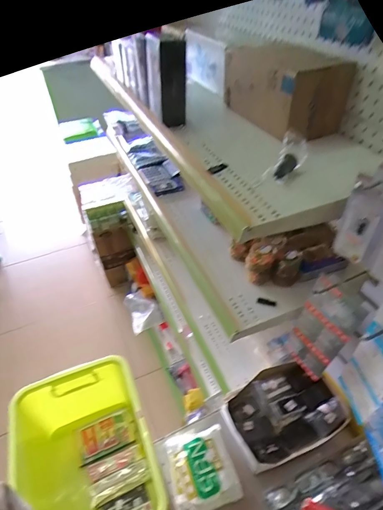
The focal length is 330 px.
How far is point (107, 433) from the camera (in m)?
1.192
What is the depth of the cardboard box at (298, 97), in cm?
76.6
